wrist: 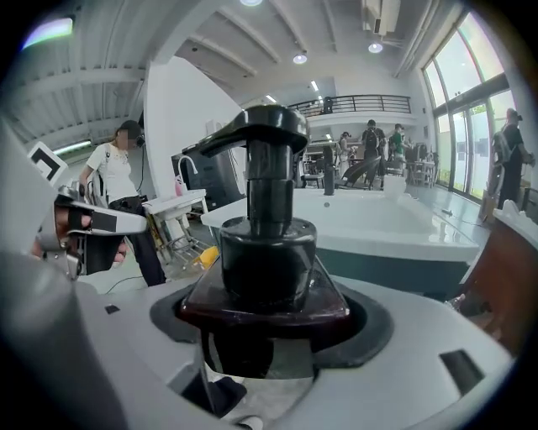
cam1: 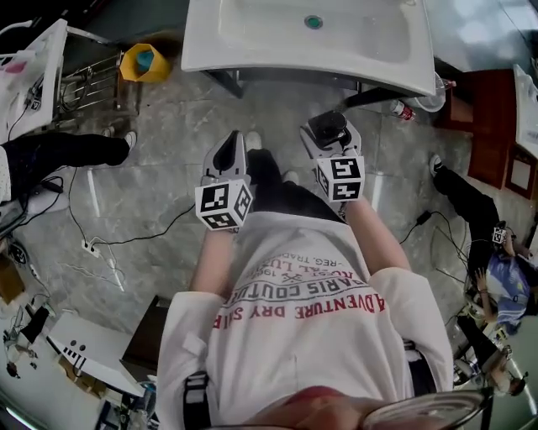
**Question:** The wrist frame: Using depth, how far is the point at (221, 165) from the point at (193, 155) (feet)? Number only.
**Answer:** 1.3

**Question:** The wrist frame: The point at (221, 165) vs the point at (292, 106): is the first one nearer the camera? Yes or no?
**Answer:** yes

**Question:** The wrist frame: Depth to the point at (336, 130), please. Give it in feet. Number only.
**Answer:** 14.8

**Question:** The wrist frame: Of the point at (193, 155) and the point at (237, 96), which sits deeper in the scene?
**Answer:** point at (237, 96)

